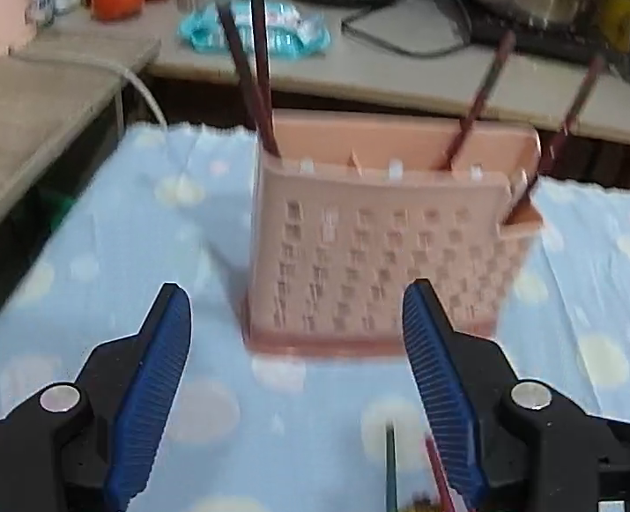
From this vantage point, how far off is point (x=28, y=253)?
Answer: ~0.427 m
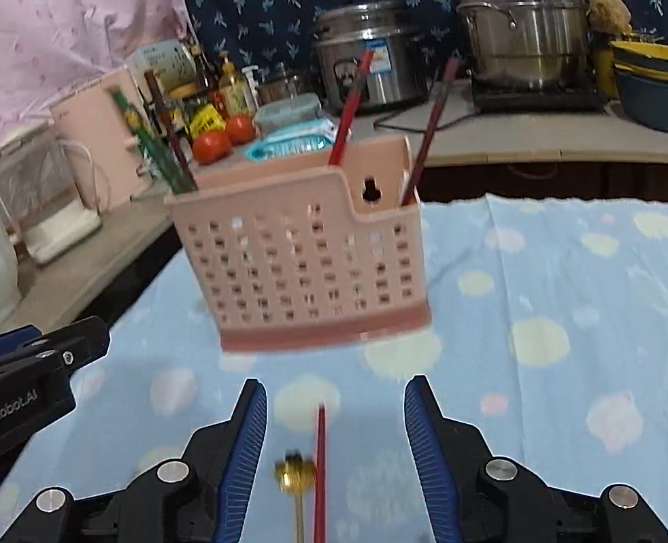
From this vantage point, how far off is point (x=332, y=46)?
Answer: ~0.842 m
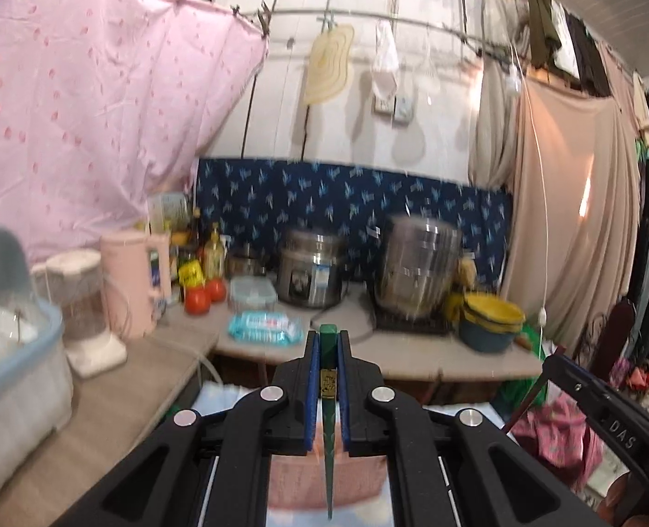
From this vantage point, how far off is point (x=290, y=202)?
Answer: ~1.178 m
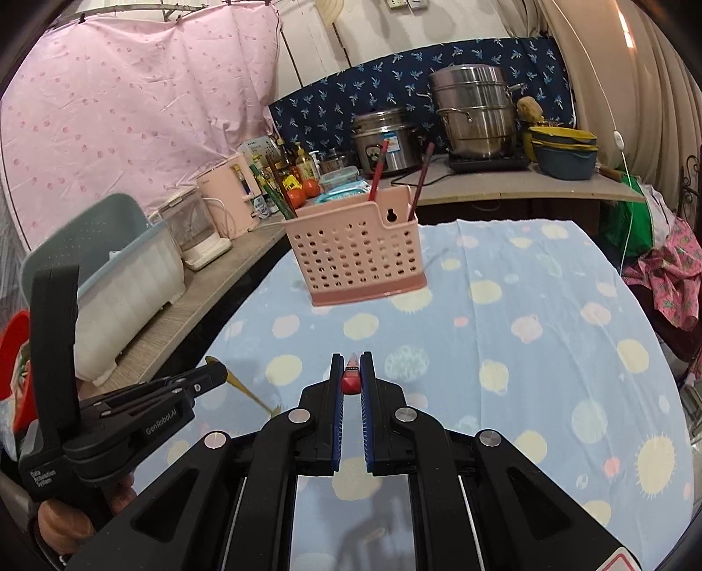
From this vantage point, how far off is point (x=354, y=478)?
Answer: ~0.206 m
